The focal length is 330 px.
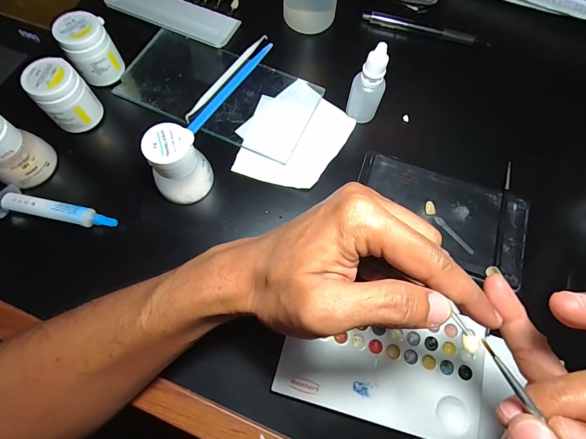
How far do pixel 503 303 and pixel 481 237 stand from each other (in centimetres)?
13.4

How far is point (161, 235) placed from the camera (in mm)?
306

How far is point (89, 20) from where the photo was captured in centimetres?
29.9

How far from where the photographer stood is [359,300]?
14.4 cm

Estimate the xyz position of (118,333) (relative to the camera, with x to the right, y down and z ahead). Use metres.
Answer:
(-0.098, 0.064, 0.185)

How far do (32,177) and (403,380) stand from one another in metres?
0.35

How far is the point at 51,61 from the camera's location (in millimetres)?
284

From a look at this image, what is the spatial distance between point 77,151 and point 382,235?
0.32 metres

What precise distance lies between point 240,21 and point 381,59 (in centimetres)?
19.0

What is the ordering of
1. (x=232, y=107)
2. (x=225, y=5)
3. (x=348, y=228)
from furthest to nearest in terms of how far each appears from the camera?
(x=225, y=5) > (x=232, y=107) > (x=348, y=228)

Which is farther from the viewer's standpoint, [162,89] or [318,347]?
[162,89]

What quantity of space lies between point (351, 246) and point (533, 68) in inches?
16.11

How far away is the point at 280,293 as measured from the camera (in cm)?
16.4

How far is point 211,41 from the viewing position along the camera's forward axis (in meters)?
0.36

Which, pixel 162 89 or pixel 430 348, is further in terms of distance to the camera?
pixel 162 89

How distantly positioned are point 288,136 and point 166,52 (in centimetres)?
16.7

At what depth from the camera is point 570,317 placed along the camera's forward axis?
0.13 m

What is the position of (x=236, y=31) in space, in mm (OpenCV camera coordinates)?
(-64, -213, 372)

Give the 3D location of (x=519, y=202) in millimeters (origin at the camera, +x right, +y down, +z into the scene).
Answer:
(204, -16, 298)

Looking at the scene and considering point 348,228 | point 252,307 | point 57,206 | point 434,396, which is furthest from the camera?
point 57,206

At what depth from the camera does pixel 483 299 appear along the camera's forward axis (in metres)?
0.16

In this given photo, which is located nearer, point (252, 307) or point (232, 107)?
point (252, 307)

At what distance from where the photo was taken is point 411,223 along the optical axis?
18.3 centimetres
